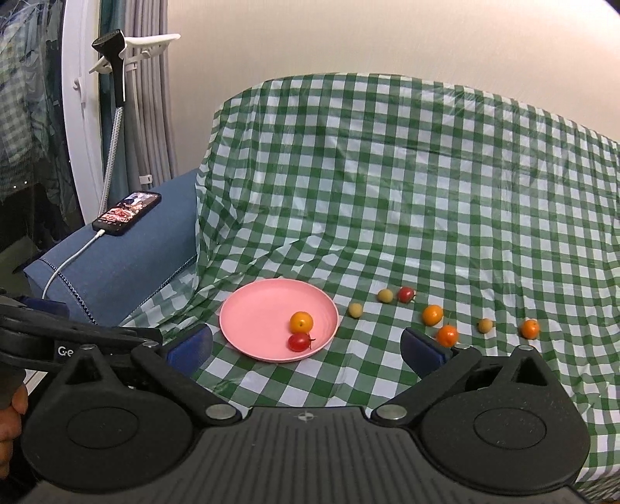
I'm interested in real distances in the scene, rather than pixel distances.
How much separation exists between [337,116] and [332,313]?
20.43 inches

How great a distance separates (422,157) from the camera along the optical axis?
0.68m

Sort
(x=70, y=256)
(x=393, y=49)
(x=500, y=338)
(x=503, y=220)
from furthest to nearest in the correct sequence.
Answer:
1. (x=393, y=49)
2. (x=503, y=220)
3. (x=500, y=338)
4. (x=70, y=256)

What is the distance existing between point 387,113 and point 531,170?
1.407 feet

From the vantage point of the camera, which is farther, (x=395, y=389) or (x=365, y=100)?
(x=365, y=100)

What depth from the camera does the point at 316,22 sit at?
0.70m

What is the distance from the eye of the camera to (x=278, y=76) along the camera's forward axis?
0.82m

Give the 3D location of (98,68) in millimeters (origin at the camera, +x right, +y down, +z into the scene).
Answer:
(-700, -640, 614)

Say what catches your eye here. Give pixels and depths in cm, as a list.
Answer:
- phone (126, 212): 46.4 cm
- red tomato (299, 342): 42.5 cm
- orange tomato (301, 321): 44.4 cm
- pink plate (255, 314): 49.7 cm
- blue cushioned armrest (116, 267): 39.4 cm

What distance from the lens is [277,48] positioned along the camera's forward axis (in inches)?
30.56

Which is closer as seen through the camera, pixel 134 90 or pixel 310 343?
pixel 310 343

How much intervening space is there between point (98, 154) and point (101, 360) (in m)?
1.21

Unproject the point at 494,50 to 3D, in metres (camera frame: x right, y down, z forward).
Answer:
(0.561, -0.626, 0.556)

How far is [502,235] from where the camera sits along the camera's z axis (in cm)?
59.4

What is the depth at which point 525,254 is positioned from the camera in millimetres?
556

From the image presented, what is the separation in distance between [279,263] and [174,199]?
0.890ft

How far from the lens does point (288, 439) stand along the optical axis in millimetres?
49

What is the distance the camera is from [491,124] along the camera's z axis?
23.61 inches
